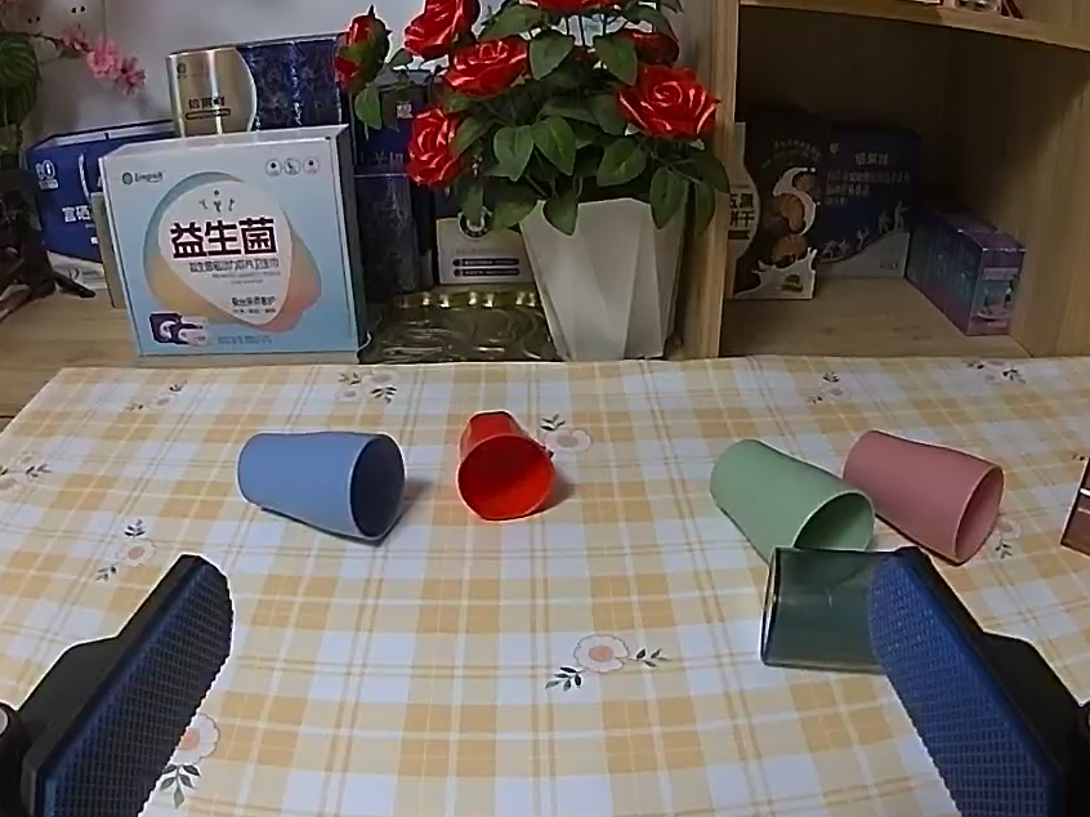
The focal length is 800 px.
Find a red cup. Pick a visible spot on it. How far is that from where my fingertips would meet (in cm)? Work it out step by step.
Where the fingertips would meet: pixel (544, 536), depth: about 13.1 cm
Red cup: pixel (503, 470), depth: about 57.5 cm
Ahead = object depth - fingertip depth = 57.5 - 13.1 = 44.4 cm
Right of the fingertips: about -3.1 cm
Down from the fingertips: about 6.9 cm
Distance = sqrt(ahead^2 + right^2 + down^2) = sqrt(44.4^2 + (-3.1)^2 + 6.9^2) = 45.0 cm
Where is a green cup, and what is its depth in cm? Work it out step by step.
Location: (782, 499)
Opposite edges: (767, 560), (810, 464)
Size in pixels = sqrt((810 - 767)^2 + (560 - 464)^2) = 105 px
Real size: about 6.6 cm
Distance = focal length * real size / size in pixels = 800 * 6.6 / 105 = 50.3 cm
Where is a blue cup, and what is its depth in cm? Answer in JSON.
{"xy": [339, 482], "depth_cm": 49.2}
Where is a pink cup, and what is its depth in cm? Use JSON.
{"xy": [933, 494], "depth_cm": 47.4}
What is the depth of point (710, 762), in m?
0.359
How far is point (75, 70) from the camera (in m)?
0.991
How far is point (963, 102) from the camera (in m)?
0.946
